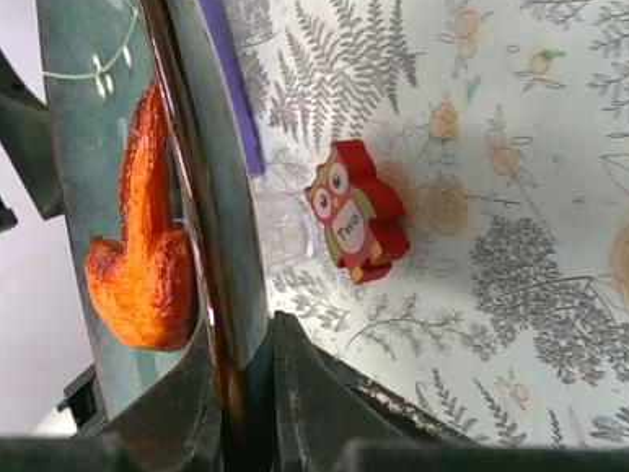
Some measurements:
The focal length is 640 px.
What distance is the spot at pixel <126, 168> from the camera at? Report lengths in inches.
6.4
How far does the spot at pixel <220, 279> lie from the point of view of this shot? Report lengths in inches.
3.9
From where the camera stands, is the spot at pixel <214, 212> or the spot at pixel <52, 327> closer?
spot at pixel <214, 212>
